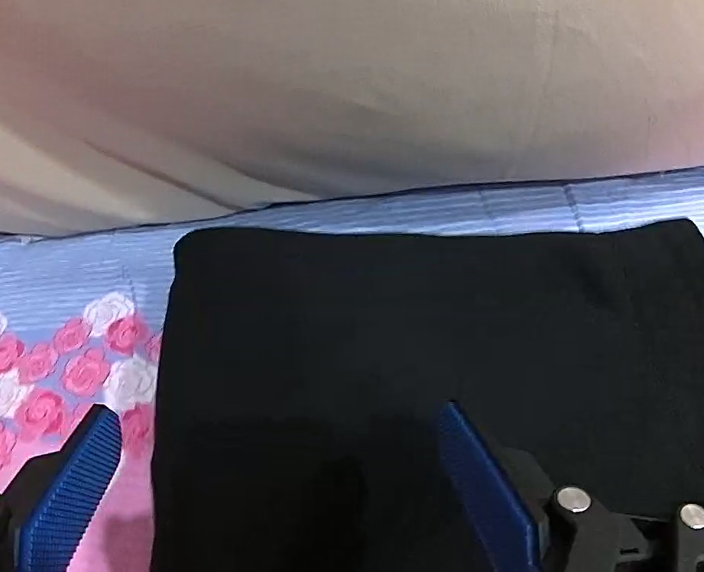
1. For this image, determine the depth of pixel x=381, y=58.
Options: 40.4 cm | 20.7 cm
20.7 cm
2. Distance of pixel x=491, y=457 from camera < 20 cm?
Options: Yes | No
Yes
3. the depth at pixel x=17, y=446?
Options: 9.8 cm | 20.4 cm
20.4 cm
4. What distance separates pixel x=491, y=457 from pixel x=505, y=371?
Options: 19.2 cm | 11.5 cm
11.5 cm
5. Which is the closer of the two, pixel x=505, y=371 or pixel x=261, y=115?
Options: pixel x=505, y=371 | pixel x=261, y=115
pixel x=505, y=371
6. Can you tell how far pixel x=14, y=470 is from the camera?
Options: 19.2 cm | 8.8 cm
19.2 cm
7. How much distance separates the camera from pixel x=311, y=386?
Options: 19.9 cm | 13.2 cm
19.9 cm
